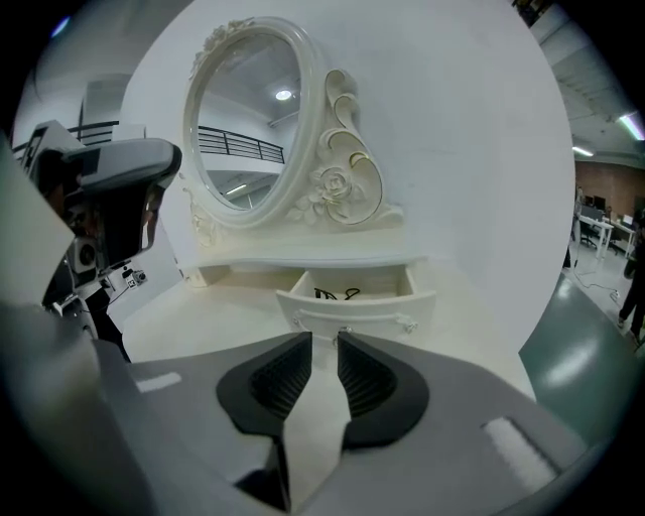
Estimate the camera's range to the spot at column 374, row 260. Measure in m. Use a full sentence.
Seen from the camera, the spot at column 374, row 260 lies at a depth of 0.18 m.

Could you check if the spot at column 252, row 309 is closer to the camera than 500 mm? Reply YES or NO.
YES

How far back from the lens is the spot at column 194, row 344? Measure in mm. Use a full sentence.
The range from the camera to the spot at column 194, row 344 is 210 mm.

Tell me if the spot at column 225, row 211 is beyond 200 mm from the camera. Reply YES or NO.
YES

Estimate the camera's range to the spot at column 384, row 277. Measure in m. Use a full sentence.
The camera sees the spot at column 384, row 277 at a depth of 0.20 m.

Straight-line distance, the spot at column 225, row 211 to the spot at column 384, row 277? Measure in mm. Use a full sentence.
Measured in 3D, the distance from the spot at column 225, row 211 to the spot at column 384, row 277 is 460 mm.

